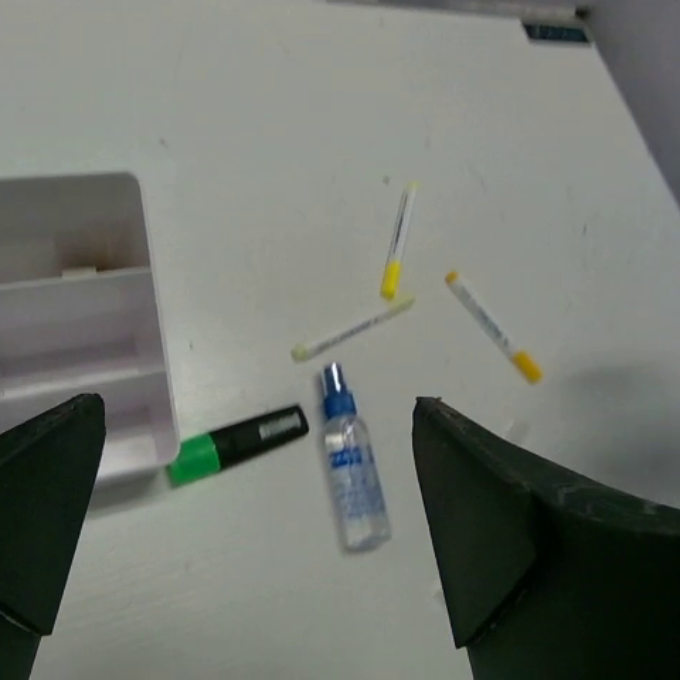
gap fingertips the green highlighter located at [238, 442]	23.8 centimetres.
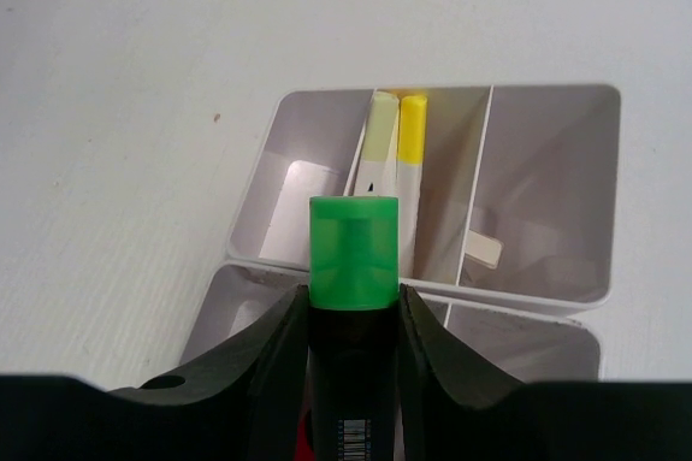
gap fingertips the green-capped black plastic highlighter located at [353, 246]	2.4 centimetres.
